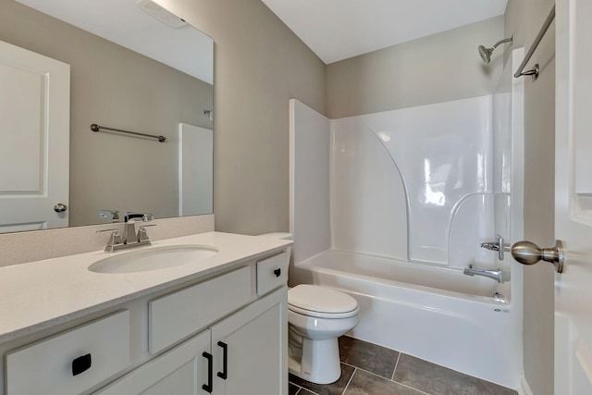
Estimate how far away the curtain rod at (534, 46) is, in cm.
118.0
